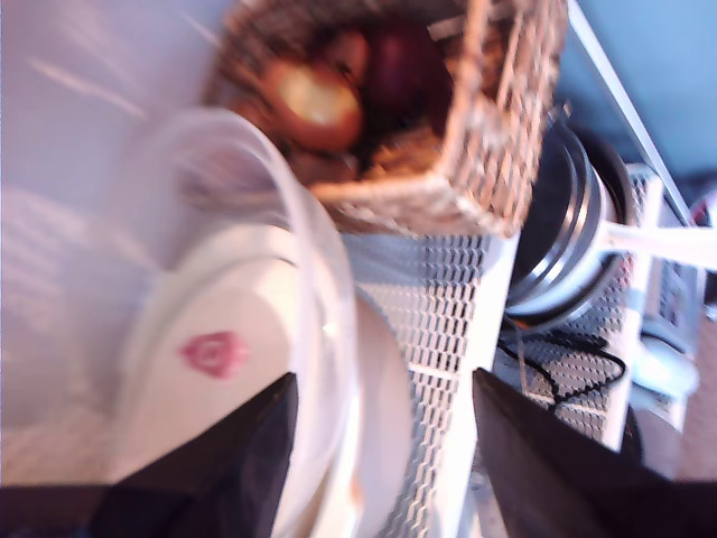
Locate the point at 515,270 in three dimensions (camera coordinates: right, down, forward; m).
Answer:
(0.143, -0.009, 0.501)

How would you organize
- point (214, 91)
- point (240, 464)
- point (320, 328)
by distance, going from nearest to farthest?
point (240, 464) → point (320, 328) → point (214, 91)

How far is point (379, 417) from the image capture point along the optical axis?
27.9 cm

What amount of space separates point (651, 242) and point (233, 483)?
1.500ft

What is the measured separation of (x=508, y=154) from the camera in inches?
11.73

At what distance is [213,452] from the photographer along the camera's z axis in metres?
0.091

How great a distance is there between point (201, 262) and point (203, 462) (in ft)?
0.888

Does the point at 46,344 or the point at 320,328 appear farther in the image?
the point at 46,344

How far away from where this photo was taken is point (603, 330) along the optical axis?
1.923 ft

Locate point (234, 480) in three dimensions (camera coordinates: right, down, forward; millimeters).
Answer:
(-24, 36, 90)

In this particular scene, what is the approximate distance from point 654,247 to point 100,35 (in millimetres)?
499

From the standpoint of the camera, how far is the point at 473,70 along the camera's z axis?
23.8 cm

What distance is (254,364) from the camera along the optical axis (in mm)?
288

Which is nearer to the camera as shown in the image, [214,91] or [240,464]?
[240,464]

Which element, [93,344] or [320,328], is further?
[93,344]

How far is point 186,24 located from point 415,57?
24.0 cm

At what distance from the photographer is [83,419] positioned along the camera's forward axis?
422mm

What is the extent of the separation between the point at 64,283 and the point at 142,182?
10.6 centimetres

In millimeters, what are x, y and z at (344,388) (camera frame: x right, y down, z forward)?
(-12, 50, 232)

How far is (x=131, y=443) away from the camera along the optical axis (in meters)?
0.359

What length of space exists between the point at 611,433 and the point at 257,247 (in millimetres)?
457

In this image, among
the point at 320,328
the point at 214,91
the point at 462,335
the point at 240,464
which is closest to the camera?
the point at 240,464

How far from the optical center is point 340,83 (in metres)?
0.344
